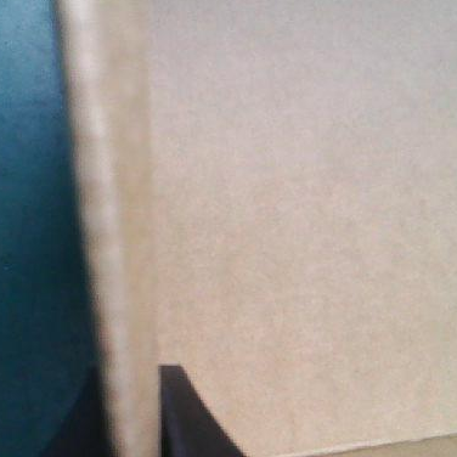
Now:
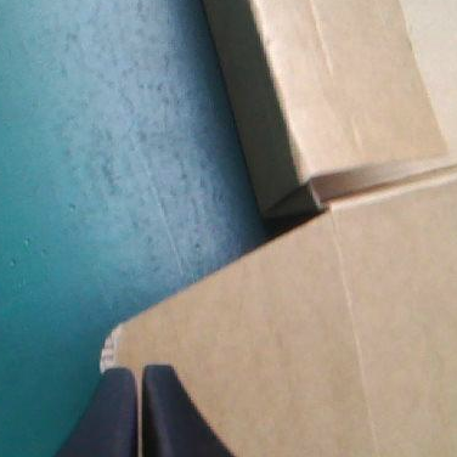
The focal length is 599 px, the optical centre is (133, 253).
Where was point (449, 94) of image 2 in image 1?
[432, 345]
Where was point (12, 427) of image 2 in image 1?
out of view
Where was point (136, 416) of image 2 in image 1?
on the gripper
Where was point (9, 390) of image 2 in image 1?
out of view
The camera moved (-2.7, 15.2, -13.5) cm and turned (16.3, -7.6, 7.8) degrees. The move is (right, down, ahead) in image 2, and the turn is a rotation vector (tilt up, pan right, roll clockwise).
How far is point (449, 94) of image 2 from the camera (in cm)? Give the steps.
Match in image 1: (432, 345)
Lens distortion: too large to triangulate
Estimated depth ≈ 31.1 cm
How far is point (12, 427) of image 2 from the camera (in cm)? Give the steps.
Match in image 1: out of view, so can't triangulate
Estimated depth ≈ 30.5 cm
